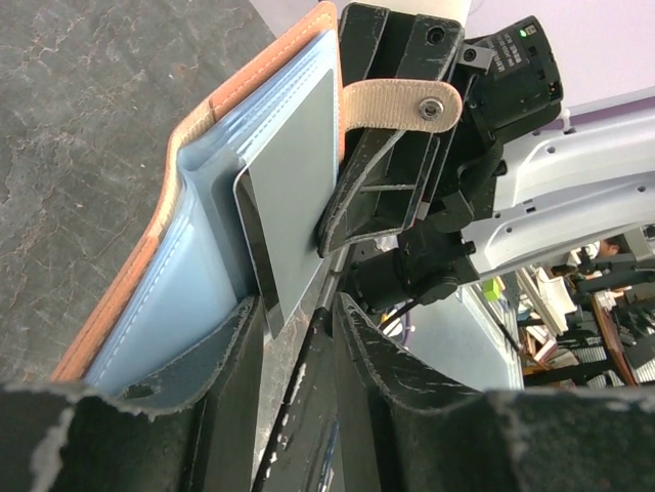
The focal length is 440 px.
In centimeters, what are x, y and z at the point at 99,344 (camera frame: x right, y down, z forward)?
(-4.8, 2.1, 9.0)

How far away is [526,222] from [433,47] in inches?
10.84

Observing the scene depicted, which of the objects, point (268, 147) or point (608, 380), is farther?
point (608, 380)

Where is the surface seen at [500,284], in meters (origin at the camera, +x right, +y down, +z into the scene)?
(0.411, 0.091, 1.076)

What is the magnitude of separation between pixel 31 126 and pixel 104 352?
26.7cm

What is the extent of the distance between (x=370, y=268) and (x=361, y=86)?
0.354 metres

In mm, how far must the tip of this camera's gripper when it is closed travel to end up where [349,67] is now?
118

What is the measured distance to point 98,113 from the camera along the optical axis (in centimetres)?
33.4

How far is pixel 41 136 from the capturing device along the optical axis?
28.7 cm

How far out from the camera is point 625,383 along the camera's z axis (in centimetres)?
293.0

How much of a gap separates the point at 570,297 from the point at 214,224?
59.69 inches

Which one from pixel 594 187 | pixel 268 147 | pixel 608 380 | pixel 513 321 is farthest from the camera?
pixel 608 380

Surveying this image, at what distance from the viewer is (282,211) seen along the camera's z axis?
13.8cm

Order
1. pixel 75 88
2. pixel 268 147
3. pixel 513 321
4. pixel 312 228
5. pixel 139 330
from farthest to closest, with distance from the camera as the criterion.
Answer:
pixel 513 321
pixel 75 88
pixel 312 228
pixel 268 147
pixel 139 330

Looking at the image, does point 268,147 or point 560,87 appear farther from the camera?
point 560,87

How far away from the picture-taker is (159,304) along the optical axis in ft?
0.327

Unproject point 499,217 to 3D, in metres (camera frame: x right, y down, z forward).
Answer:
(0.164, -0.027, 0.432)

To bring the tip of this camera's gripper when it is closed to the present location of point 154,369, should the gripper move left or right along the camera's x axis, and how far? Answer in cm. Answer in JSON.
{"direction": "left", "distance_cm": 3.1}

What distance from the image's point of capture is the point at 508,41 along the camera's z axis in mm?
270

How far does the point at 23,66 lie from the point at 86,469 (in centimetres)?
35.7

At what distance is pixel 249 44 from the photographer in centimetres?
57.5

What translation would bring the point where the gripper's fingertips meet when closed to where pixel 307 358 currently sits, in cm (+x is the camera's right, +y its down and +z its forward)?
(-0.9, 8.8, 27.5)

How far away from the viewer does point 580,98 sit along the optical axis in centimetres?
65.5

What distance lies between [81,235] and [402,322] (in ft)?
1.405

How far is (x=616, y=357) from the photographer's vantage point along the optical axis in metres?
2.962

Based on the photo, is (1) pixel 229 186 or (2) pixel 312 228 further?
(2) pixel 312 228

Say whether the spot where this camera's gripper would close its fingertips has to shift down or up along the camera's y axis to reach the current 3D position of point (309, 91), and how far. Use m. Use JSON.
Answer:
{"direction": "up", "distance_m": 0.063}
